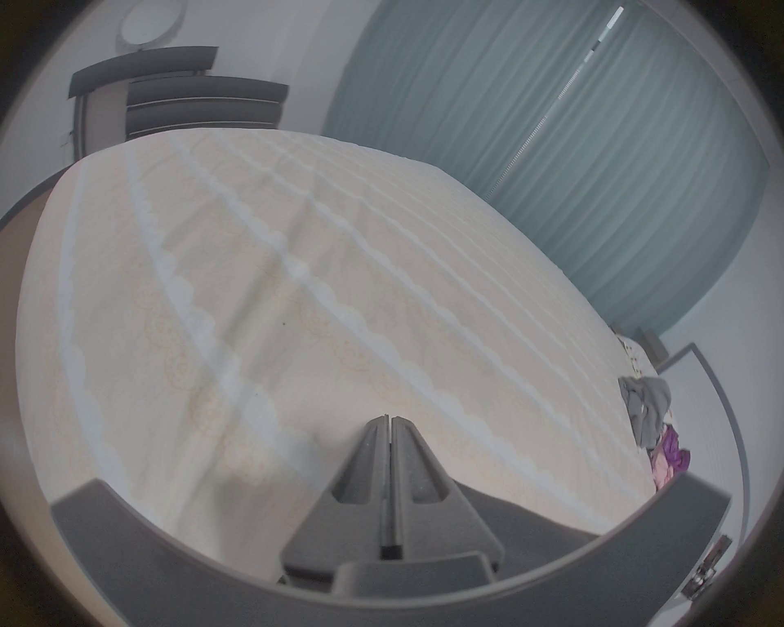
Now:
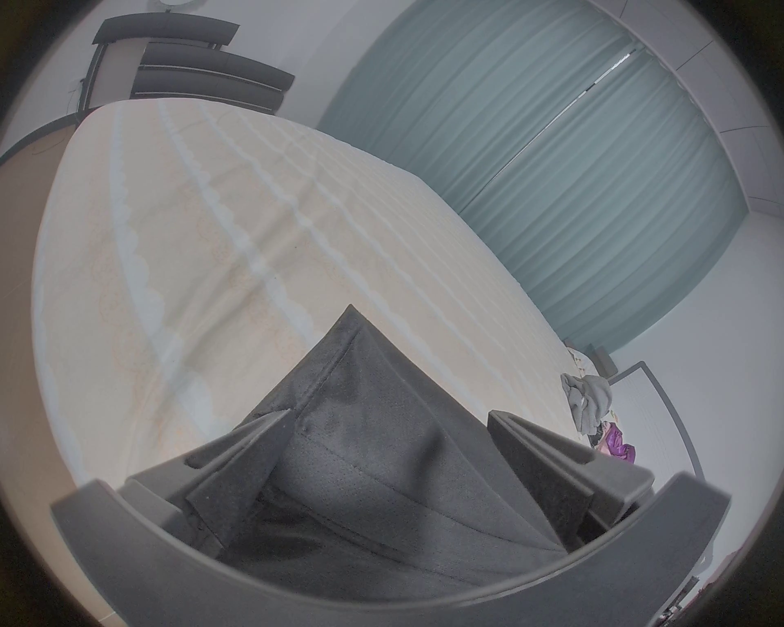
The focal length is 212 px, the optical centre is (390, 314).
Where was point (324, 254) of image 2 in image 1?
[329, 322]
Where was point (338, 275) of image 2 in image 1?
[353, 354]
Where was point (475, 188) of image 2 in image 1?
[498, 170]
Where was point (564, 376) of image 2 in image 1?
[621, 380]
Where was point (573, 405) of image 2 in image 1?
[633, 416]
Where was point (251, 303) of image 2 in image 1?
[228, 449]
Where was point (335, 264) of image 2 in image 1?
[348, 334]
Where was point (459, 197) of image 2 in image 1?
[483, 183]
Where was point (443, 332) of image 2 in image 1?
[503, 392]
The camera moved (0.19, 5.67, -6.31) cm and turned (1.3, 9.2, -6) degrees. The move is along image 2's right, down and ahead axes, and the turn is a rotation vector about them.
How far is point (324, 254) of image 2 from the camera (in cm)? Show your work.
Same point in image 1: (329, 322)
Lens distortion: small
Without the rotation = (329, 322) rotated by (-1.3, -9.2, 6) degrees = (289, 319)
Shift in y = 319 - 254 = 65 px
Pixels from centre = 319 - 314 = 5 px
Depth = (focal length · move down - pixels from centre · move ahead) / shift = (212 · 5.67 - 5 · (-6.31)) / 65 = (1202.04 - (-31.55)) / 65 = 1233.59 / 65 = 19.0 cm
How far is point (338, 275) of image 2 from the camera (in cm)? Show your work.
Same point in image 1: (353, 354)
Lens distortion: small
Without the rotation = (353, 354) rotated by (-1.3, -9.2, 6) degrees = (312, 355)
Shift in y = 355 - 275 = 80 px
Pixels from centre = 355 - 314 = 41 px
Depth = (focal length · move down - pixels from centre · move ahead) / shift = (212 · 5.67 - 41 · (-6.31)) / 80 = (1202.04 - (-258.71)) / 80 = 1460.75 / 80 = 18.3 cm
